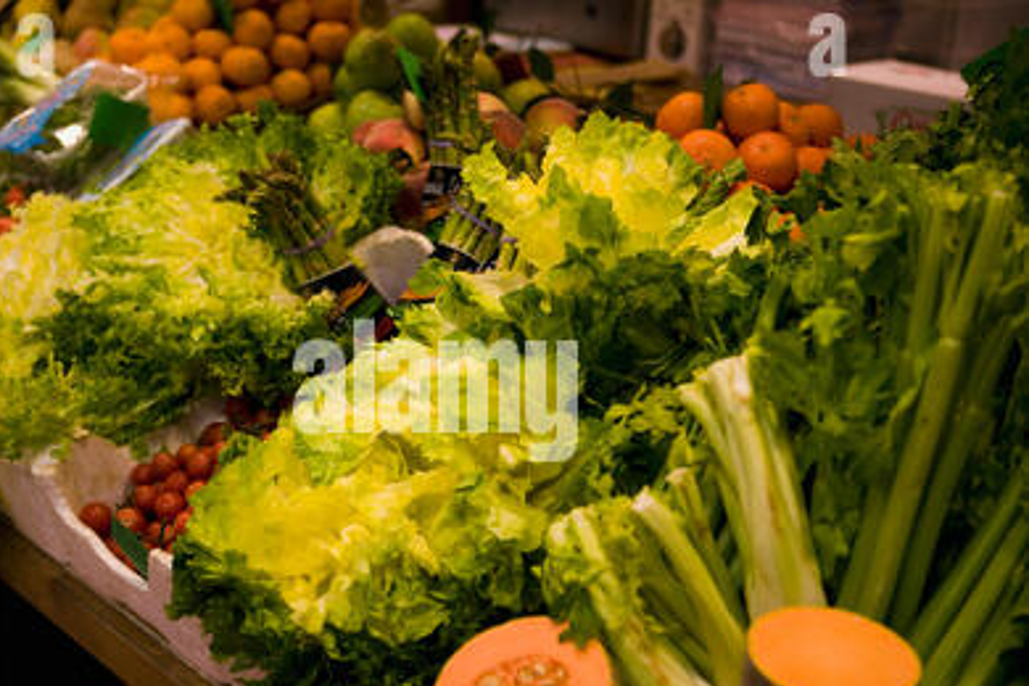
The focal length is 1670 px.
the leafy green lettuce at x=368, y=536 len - 35 centimeters.
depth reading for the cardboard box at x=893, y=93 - 254 centimeters.
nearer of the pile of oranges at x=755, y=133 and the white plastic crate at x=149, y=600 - The white plastic crate.
